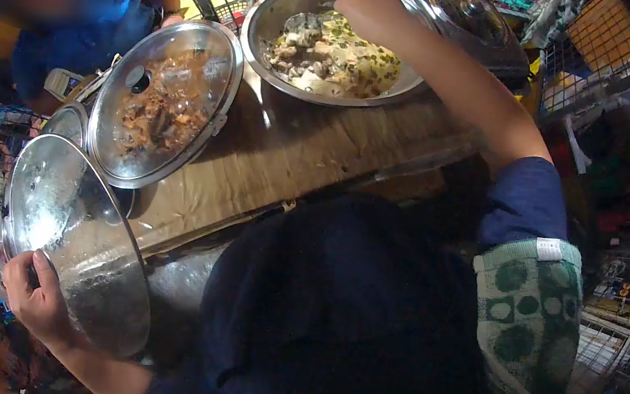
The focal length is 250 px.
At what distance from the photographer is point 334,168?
0.41m

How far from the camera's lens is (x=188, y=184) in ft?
1.37

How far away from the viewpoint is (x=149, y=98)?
0.38m

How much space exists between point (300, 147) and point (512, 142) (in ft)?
1.05

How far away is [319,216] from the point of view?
0.46 metres

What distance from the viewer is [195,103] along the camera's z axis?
0.39 m

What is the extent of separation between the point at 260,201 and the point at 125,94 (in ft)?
1.22

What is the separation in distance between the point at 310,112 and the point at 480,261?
35.8 cm

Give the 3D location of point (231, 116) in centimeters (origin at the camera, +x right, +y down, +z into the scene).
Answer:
(-15.2, -15.0, 43.1)

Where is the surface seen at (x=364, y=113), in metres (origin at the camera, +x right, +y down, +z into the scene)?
(0.089, -0.151, 0.432)

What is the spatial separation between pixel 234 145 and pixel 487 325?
1.420ft

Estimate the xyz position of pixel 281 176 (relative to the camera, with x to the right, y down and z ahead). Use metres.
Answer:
(-0.054, -0.034, 0.408)

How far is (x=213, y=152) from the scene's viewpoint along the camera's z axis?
1.387 feet

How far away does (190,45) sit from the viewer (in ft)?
1.30

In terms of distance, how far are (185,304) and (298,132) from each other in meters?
1.48

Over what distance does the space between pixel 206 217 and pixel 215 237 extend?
89.1 centimetres

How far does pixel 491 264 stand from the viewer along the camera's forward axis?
0.551 ft

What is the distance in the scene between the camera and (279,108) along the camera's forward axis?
436 millimetres
